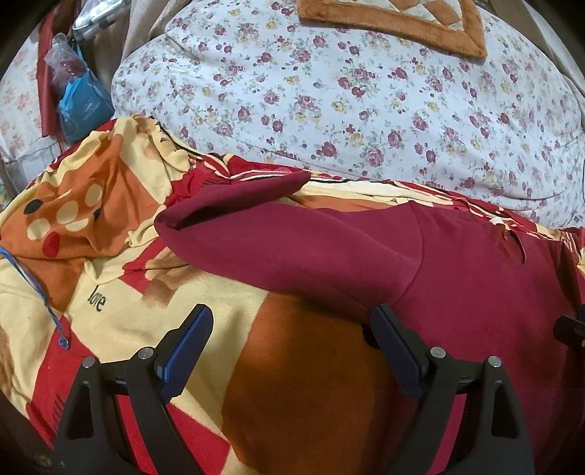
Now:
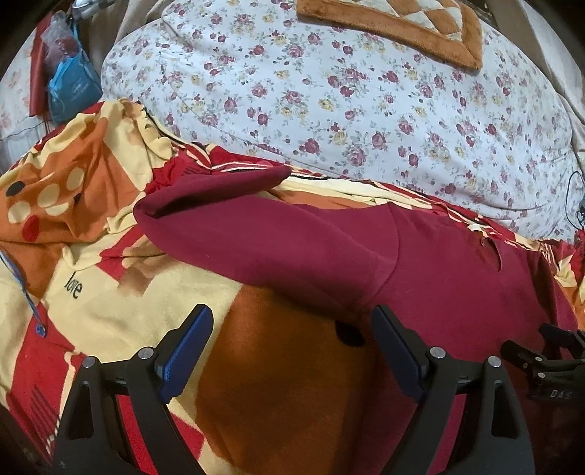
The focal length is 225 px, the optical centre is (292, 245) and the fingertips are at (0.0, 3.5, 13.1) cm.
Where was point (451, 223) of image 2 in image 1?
[473, 218]
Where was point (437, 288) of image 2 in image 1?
[461, 286]
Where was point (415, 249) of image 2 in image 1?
[438, 247]
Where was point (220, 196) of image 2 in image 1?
[242, 204]
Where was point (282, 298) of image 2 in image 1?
[309, 304]
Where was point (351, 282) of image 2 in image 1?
[375, 285]
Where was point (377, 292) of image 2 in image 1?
[403, 294]
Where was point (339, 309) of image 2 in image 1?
[365, 313]
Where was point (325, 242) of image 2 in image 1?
[348, 245]
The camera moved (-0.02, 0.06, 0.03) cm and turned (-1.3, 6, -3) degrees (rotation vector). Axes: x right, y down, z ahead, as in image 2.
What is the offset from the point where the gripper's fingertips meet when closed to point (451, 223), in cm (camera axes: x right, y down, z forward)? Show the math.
Match in image 1: (473, 218)
Lens distortion: too large to triangulate
Depth ≈ 25.9 cm
Right of the camera ≈ 22.4 cm
Down from the camera ≈ -3.0 cm
From the fingertips = (right, down, depth) - fingertips = (22.4, -3.0, 25.9) - (0.0, 3.5, 13.1) = (22.4, -6.5, 12.8) cm
Would the fingertips close on that exact spot? no
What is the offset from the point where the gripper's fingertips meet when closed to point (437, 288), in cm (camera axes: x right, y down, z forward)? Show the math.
Match in image 1: (461, 286)
Lens distortion: too large to triangulate
Depth ≈ 16.7 cm
Right of the camera ≈ 12.8 cm
Down from the camera ≈ 3.8 cm
From the fingertips = (right, down, depth) - fingertips = (12.8, 3.8, 16.7) - (0.0, 3.5, 13.1) = (12.8, 0.3, 3.6) cm
Would the fingertips close on that exact spot? no
